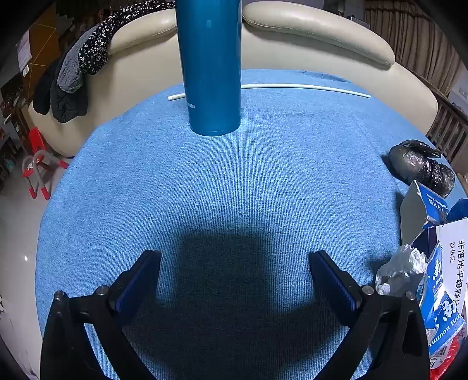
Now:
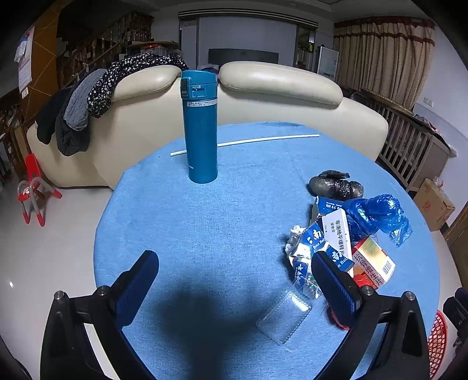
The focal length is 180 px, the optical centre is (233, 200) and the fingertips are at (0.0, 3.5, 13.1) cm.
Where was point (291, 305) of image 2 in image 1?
out of view
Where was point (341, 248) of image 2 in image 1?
[456, 296]
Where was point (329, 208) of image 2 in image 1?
[433, 207]
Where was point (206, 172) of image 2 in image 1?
[221, 118]
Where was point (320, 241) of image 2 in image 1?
[437, 281]
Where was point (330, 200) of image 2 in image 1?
[429, 192]
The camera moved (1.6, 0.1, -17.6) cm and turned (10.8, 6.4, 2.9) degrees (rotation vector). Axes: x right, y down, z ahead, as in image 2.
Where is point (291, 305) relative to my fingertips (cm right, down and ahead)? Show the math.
Match in image 1: out of view, so can't triangulate
Depth by eye ≈ 20.1 cm
Right of the camera ≈ 7.8 cm
Down from the camera ≈ 14.1 cm
From the fingertips = (right, down, depth) - fingertips = (7.8, 14.1, 20.1) - (0.0, 3.5, 13.1) = (7.8, 10.6, 7.0) cm
Would the fingertips close on that exact spot? no
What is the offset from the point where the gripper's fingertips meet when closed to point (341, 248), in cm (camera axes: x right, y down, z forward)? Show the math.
Match in image 1: (456, 296)
Lens distortion: too large to triangulate
Depth by eye ≈ 20.9 cm
Right of the camera ≈ 14.9 cm
Down from the camera ≈ 6.7 cm
From the fingertips = (right, down, depth) - fingertips = (14.9, 6.7, 20.9) - (0.0, 3.5, 13.1) = (14.9, 3.2, 7.8) cm
Would the fingertips close on that exact spot? no
